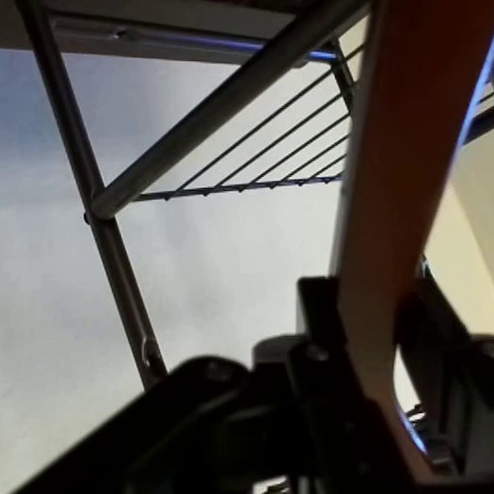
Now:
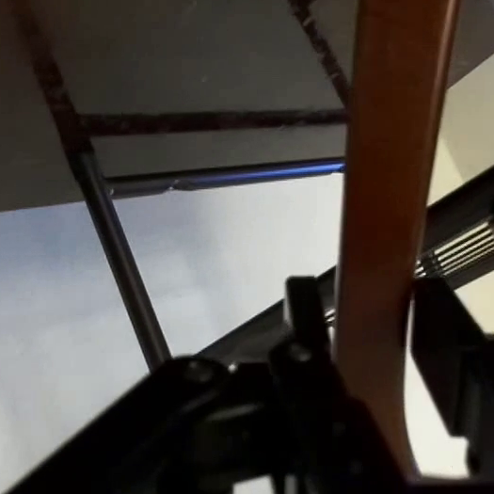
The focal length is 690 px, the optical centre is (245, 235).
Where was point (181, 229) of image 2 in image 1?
[140, 131]
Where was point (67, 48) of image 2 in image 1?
out of view
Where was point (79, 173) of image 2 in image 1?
[21, 0]
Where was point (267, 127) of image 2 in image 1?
out of view
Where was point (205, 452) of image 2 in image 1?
on the gripper
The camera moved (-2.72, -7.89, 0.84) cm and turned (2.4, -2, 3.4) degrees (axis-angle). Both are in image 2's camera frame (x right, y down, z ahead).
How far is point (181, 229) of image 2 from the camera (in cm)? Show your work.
Match in image 1: (140, 131)
Lens distortion: small
Corrected for the turn = (140, 131) rotated by (-2.4, 2, -3.4) degrees = (160, 166)
Shift in y = 166 - 229 = -63 px
Pixels from centre = 166 - 235 = -69 px
Depth = (focal length * move down - pixels from centre * move ahead) / shift = (690 * (-7.89) - (-69) * 0.84) / (-63) = (-5444.1 - (-57.96)) / (-63) = -5386.14 / (-63) = 85.5 cm
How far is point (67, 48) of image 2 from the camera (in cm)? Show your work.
Match in image 1: out of view, so can't triangulate
Estimated depth ≈ 31.1 cm
